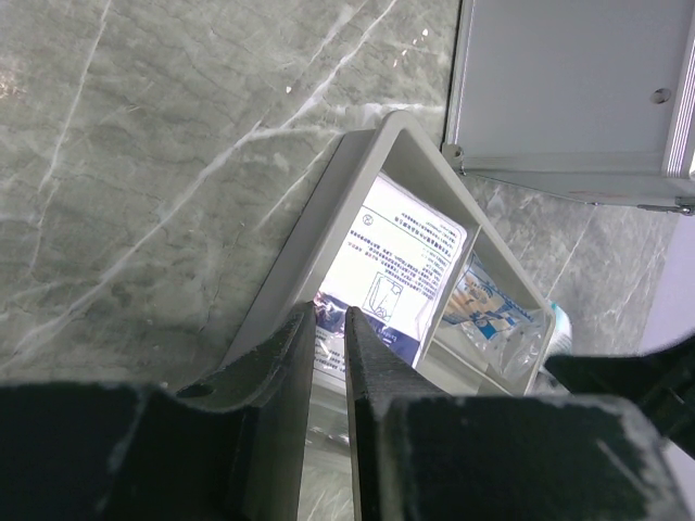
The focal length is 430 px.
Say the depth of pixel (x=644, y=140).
17.2 cm.
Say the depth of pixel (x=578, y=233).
41.7 cm.
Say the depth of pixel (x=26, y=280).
12.5 cm.
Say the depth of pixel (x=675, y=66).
16.5 cm.
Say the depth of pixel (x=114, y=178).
13.6 cm.
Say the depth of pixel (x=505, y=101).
21.7 cm.
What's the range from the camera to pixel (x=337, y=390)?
17.6 cm.
